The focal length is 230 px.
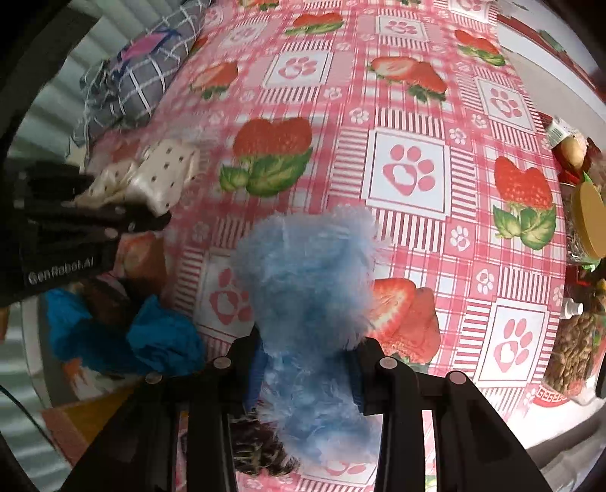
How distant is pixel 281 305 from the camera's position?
3.95 inches

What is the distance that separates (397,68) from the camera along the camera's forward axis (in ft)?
0.622

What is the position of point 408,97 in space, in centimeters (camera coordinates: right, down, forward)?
(10.7, -16.8, 18.4)

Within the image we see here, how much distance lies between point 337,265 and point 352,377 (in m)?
0.048

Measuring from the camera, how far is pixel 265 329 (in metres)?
0.100

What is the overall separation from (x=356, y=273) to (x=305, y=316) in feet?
0.093

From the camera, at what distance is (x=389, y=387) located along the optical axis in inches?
2.60

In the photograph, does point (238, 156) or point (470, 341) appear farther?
point (238, 156)

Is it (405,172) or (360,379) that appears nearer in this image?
(360,379)

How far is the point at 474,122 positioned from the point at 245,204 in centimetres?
25.4

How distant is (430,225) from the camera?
17.1 cm

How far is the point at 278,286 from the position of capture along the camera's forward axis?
10.1 centimetres

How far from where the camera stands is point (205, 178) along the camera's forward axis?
21.1 cm

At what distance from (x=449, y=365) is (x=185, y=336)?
0.221 meters

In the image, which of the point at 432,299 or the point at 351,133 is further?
the point at 351,133

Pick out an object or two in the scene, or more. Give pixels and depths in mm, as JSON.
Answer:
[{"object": "bright blue scrunchie", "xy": [159, 340], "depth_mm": 154}, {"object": "fluffy light-blue scrunchie", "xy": [307, 280], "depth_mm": 99}, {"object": "cream scrunchie", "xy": [159, 178], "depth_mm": 139}]

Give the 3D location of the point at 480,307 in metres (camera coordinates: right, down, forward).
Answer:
(0.148, 0.041, 0.155)

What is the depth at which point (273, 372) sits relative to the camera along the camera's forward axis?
0.321ft
